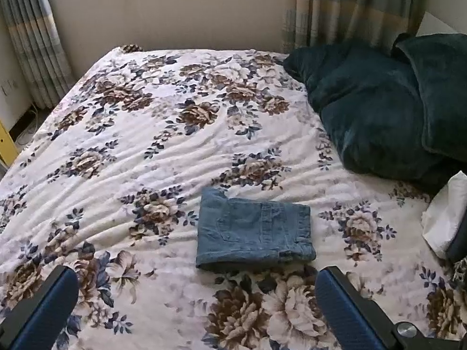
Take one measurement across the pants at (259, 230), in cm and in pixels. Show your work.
Actual size ≈ 30.1 cm
Opposite edges: (196, 228), (311, 232)
Size in pixels = √((311 − 196)² + (232 − 228)²) = 115 px
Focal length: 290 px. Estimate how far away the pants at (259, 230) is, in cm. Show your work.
Distance from the camera = focal length × actual size ÷ size in pixels = 290 × 30.1 ÷ 115 = 75.9 cm
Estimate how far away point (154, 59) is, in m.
1.50
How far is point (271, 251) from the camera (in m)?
0.66
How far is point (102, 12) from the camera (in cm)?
165.8
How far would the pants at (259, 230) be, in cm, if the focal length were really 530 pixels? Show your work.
Distance from the camera = focal length × actual size ÷ size in pixels = 530 × 30.1 ÷ 115 = 138.7 cm
